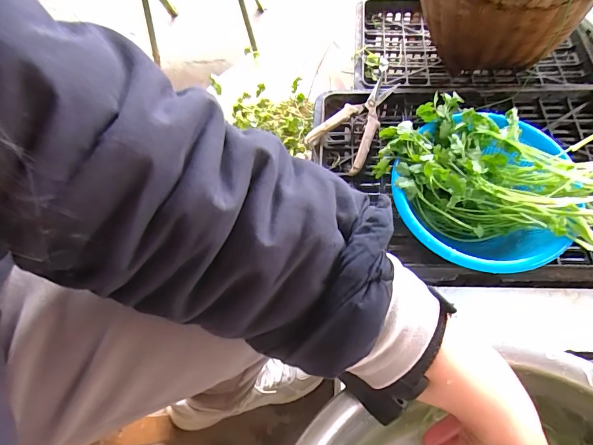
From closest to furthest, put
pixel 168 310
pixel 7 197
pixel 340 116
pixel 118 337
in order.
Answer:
pixel 7 197 < pixel 168 310 < pixel 118 337 < pixel 340 116

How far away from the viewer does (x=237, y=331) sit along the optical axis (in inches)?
8.57

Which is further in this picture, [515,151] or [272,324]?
[515,151]

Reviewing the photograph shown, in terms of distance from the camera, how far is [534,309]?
17.82 inches

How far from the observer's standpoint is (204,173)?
0.566ft

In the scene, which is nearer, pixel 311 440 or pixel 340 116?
pixel 311 440

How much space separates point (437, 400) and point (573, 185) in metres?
0.334

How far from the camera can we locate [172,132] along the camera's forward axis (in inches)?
6.44

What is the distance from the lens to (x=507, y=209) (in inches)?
17.04

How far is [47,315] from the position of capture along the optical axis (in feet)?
0.918

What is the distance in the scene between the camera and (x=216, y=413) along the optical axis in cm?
56.4

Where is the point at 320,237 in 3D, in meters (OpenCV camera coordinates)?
(0.013, 0.008, 0.193)

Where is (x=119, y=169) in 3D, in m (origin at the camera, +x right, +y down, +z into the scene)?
(-0.067, -0.020, 0.151)

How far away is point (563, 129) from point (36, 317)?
0.695 meters

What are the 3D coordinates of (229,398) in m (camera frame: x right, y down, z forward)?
(-0.083, 0.219, 0.481)

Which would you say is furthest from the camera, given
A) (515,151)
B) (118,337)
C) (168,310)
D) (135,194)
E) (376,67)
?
(376,67)

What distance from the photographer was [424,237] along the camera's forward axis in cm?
43.1

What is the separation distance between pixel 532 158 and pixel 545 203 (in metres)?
0.063

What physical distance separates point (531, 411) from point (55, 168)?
304mm

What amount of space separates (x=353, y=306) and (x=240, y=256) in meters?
0.062

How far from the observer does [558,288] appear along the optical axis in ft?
1.500

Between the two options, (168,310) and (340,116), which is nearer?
(168,310)

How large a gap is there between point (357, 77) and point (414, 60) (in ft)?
0.501
